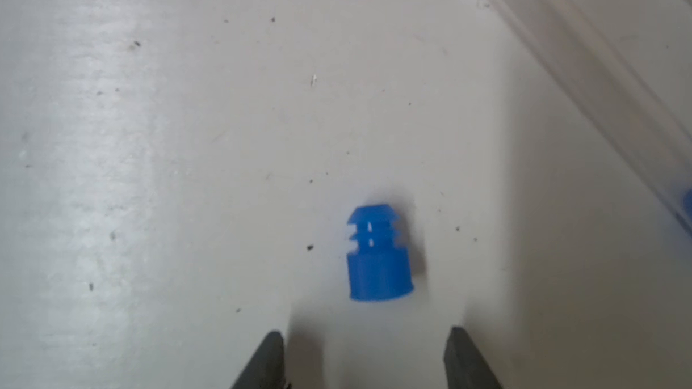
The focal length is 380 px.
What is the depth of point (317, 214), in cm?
10.5
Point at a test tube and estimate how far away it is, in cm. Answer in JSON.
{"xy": [619, 104], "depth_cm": 11.7}
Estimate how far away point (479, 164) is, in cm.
11.1
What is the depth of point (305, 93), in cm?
10.5
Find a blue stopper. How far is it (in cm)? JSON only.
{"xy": [380, 279], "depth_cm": 9.6}
